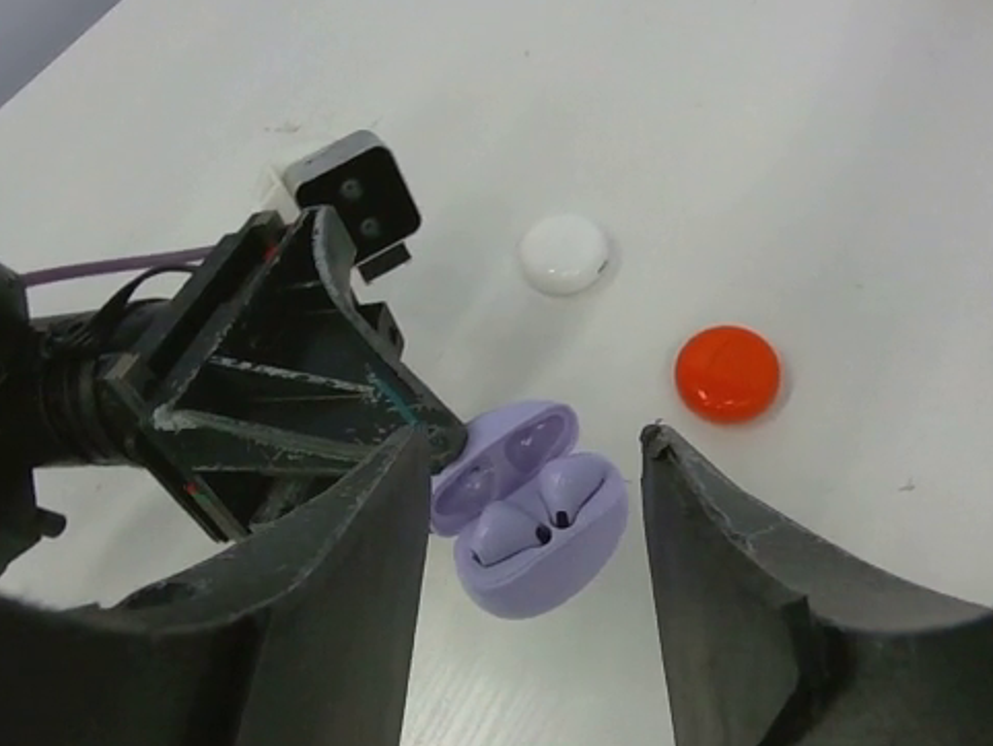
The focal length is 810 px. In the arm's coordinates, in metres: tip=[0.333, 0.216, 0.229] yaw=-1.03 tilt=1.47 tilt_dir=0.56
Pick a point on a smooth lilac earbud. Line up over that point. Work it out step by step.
Smooth lilac earbud: at (507, 530)
Spot straight below the gripper: (580, 538)
Gap right in the image: about -0.016 m
Gap up in the image: about 0.002 m
Image right, in the arm's axes = (cos(yaw), sin(yaw)) = (cos(-1.03), sin(-1.03)) = (0.515, -0.857)
Image up, in the arm's axes = (-sin(yaw), cos(yaw)) = (0.857, 0.515)
Move = gap right * image right + gap up * image up = -0.016 * (0.515, -0.857) + 0.002 * (0.857, 0.515) = (-0.007, 0.015) m
Target = tip + move = (0.333, 0.216) + (-0.007, 0.015) = (0.326, 0.231) m
Distance to move = sqrt((-0.007)^2 + 0.015^2) = 0.017 m
Lined up before the move (within 0.02 m)? 0.017 < 0.02, so yes
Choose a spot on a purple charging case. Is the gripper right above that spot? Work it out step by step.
Purple charging case: at (520, 437)
Spot straight below the gripper: (580, 538)
Gap right in the image: about -0.013 m
Gap up in the image: about 0.024 m
Image right, in the arm's axes = (cos(yaw), sin(yaw)) = (cos(-1.03), sin(-1.03)) = (0.515, -0.857)
Image up, in the arm's axes = (-sin(yaw), cos(yaw)) = (0.857, 0.515)
Move = gap right * image right + gap up * image up = -0.013 * (0.515, -0.857) + 0.024 * (0.857, 0.515) = (0.014, 0.024) m
Target = tip + move = (0.333, 0.216) + (0.014, 0.024) = (0.347, 0.240) m
Distance to move = sqrt(0.014^2 + 0.024^2) = 0.028 m
Lined up (within 0.02 m)? 0.028 >= 0.02, so no
